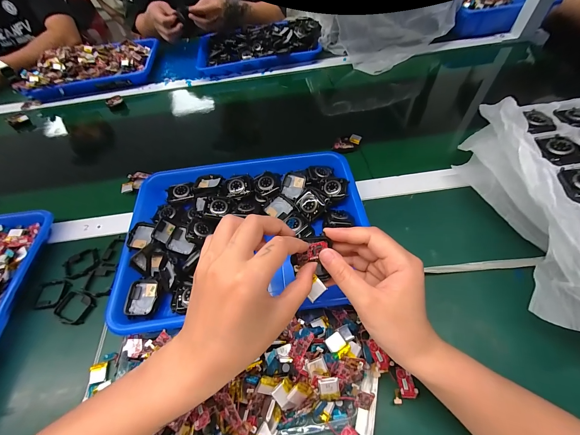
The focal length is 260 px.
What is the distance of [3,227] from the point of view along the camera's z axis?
1.388 ft

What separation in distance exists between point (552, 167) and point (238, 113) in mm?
971

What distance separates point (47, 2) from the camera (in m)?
0.90

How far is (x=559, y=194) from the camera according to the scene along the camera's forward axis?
27.3 cm

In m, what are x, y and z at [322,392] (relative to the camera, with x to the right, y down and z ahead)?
(0.030, 0.161, 0.239)

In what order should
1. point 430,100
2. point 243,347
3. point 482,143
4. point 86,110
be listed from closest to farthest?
point 243,347
point 482,143
point 86,110
point 430,100

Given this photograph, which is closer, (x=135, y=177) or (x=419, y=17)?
(x=135, y=177)

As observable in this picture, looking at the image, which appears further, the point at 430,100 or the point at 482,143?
the point at 430,100

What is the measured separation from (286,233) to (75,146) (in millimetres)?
1586

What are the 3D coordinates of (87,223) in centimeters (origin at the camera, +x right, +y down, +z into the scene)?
(-33.2, 1.1, 42.5)

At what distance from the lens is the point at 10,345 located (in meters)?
0.34

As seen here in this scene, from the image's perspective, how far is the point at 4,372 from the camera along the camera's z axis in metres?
0.32

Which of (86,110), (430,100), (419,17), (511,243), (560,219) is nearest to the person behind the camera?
(560,219)

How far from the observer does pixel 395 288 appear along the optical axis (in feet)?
0.68

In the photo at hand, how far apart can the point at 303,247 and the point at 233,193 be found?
203mm

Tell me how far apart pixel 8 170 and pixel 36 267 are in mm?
750

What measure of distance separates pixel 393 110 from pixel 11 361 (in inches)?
77.49

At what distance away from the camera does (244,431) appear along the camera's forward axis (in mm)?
233

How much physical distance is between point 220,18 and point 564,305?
0.88 meters

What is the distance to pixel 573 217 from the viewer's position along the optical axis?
0.836ft

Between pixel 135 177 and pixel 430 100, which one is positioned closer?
pixel 135 177

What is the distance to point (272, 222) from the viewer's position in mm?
211

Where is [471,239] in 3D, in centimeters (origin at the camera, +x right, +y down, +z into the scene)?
(24.6, 3.0, 35.2)
